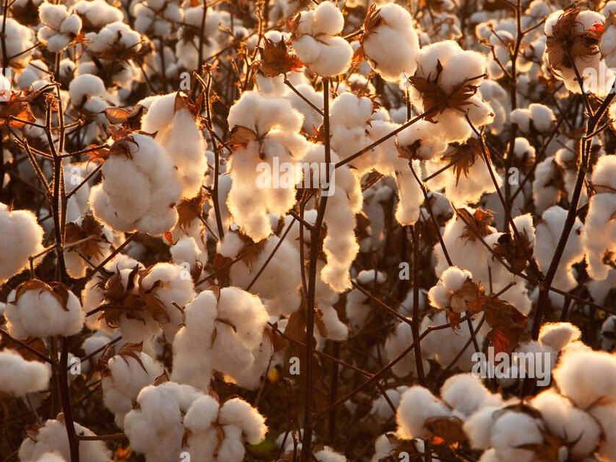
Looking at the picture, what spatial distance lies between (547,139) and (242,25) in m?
3.15

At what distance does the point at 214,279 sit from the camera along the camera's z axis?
261 centimetres

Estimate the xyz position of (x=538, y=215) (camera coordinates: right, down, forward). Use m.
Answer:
(1.16, -0.08, 3.96)

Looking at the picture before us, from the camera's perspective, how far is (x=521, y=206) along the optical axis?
14.3ft

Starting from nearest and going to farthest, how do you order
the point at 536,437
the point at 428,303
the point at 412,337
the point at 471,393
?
the point at 536,437 → the point at 471,393 → the point at 412,337 → the point at 428,303

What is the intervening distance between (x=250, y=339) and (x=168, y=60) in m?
4.62

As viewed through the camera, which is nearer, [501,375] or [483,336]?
[501,375]

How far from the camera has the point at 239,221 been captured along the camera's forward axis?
2146 mm

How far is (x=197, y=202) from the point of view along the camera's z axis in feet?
8.73

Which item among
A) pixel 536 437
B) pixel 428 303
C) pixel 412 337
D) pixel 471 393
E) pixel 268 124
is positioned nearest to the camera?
pixel 536 437

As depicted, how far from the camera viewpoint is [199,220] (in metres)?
2.70

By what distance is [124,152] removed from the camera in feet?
6.08

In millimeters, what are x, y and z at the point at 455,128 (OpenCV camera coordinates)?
(422, -294, 2229)

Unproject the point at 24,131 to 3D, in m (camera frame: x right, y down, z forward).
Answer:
(-0.90, -0.32, 2.46)

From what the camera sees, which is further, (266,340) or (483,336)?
(483,336)

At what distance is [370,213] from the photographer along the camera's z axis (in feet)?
14.0

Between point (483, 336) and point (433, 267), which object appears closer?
point (483, 336)

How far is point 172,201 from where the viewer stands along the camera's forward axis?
1943 mm

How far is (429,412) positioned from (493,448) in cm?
22

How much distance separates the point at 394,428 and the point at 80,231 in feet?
5.00

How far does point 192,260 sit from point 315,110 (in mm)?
644

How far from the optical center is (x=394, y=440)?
2.31m

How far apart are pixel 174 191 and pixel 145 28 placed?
3.62 metres
